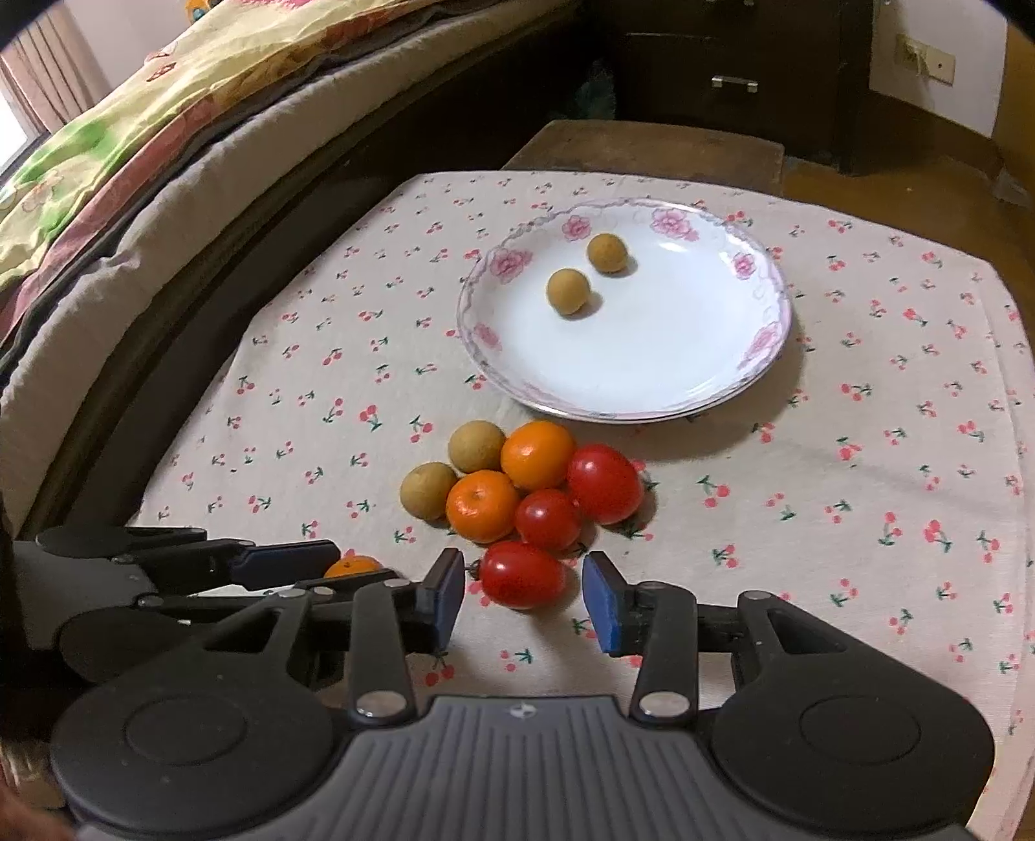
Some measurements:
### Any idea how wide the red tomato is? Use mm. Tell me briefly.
Looks like 39 mm.

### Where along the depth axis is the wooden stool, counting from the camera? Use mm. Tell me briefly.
Roughly 418 mm from the viewpoint.

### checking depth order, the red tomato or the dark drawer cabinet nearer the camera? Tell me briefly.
The red tomato, I think.

